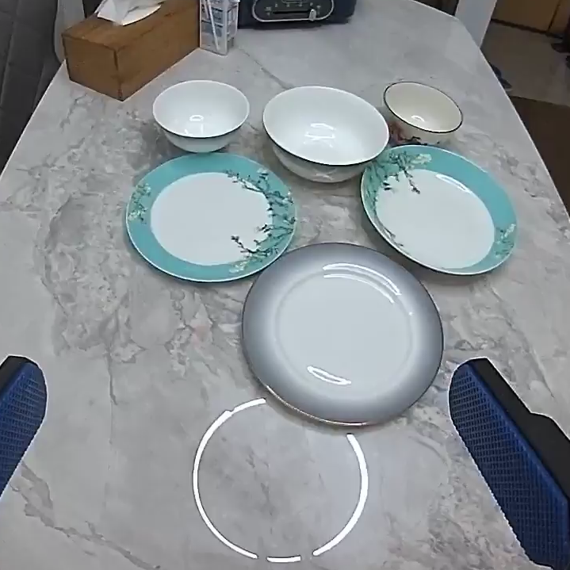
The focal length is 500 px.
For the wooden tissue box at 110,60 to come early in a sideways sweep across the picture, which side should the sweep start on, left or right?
Left
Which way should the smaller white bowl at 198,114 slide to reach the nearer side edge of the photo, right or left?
Left
